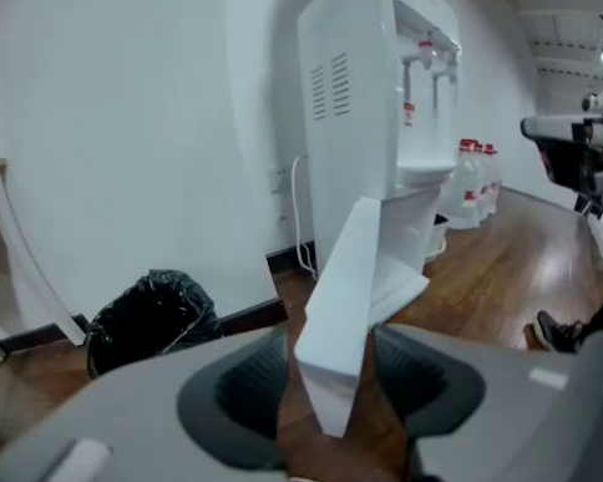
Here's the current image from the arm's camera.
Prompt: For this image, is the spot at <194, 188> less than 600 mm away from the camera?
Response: yes

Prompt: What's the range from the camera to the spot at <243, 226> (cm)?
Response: 39.6 cm

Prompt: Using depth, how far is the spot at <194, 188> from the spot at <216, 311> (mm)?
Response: 308 mm

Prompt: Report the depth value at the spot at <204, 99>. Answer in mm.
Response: 264 mm

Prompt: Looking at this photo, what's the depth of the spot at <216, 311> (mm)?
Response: 451 mm

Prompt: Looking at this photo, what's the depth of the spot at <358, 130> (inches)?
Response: 11.4 in

